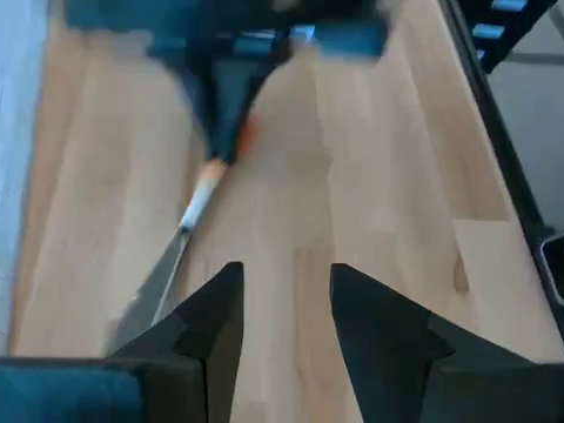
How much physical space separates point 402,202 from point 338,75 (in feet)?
0.398

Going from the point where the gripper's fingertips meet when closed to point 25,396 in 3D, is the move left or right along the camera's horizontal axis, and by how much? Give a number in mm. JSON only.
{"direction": "left", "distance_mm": 25}

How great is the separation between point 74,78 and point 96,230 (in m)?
0.127

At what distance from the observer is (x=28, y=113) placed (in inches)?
9.75

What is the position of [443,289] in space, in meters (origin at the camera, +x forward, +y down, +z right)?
(0.246, 0.049, 0.101)

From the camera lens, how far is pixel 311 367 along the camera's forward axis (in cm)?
20.9

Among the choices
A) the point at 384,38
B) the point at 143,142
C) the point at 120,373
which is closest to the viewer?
the point at 120,373

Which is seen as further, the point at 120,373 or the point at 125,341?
the point at 125,341

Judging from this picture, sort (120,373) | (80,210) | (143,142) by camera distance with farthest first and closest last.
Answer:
(143,142) > (80,210) > (120,373)

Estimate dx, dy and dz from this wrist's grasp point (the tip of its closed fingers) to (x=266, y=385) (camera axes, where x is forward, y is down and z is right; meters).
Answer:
(0.090, 0.072, -0.010)

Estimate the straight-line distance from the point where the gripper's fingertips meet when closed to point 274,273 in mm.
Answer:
121

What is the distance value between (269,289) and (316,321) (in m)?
0.033

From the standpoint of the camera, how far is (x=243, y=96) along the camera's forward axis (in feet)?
0.738

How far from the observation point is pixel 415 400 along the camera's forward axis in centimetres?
6.4

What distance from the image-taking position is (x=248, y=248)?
0.234m

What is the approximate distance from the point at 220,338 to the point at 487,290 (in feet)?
0.769

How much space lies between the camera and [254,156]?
0.266 m

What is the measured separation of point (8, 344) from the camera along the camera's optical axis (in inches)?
7.21

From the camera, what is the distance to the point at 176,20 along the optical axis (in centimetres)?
15.1

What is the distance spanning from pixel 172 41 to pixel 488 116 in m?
0.272

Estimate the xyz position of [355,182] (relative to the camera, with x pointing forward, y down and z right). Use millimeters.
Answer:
(271, -20, 50)

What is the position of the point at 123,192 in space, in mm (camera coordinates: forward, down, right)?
(235, -12, -101)

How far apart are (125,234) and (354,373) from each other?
0.175 m

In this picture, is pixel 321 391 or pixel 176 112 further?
pixel 176 112

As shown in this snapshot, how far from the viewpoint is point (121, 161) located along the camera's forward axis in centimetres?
24.5

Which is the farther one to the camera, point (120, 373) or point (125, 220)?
point (125, 220)

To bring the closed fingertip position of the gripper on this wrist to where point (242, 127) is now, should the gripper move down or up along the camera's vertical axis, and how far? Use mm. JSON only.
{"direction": "up", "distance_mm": 75}
